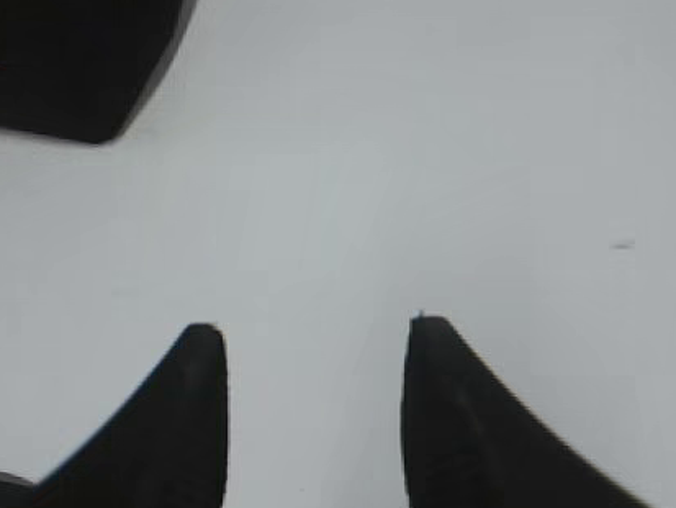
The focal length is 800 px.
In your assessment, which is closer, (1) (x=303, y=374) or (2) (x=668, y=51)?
(1) (x=303, y=374)

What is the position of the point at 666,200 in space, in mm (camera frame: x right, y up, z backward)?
(160, 26, -395)

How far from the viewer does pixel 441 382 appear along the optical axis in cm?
9.8

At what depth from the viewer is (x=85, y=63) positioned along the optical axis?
38.4cm

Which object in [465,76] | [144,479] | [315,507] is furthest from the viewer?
[465,76]

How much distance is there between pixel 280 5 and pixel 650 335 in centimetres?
26.6

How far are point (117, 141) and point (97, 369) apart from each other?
12.3cm

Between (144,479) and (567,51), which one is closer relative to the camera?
(144,479)

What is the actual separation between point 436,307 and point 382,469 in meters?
0.077

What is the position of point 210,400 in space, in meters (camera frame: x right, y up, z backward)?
(-0.016, -0.018, -0.101)

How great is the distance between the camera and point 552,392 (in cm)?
34.5

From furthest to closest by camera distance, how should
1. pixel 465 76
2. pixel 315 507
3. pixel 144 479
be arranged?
pixel 465 76 > pixel 315 507 > pixel 144 479

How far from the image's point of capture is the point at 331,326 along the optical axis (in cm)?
35.8

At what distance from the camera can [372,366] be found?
349 mm

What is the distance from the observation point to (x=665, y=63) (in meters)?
0.440

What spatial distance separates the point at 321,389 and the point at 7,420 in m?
0.130

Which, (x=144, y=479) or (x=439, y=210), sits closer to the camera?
(x=144, y=479)

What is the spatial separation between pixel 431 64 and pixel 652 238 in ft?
0.482

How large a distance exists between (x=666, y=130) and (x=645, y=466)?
17.8 cm

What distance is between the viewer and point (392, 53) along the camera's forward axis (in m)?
0.441

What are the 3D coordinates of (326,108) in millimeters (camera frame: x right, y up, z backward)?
(-6, 77, -421)

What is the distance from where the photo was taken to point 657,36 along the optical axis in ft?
1.475

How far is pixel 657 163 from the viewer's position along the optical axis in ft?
1.332
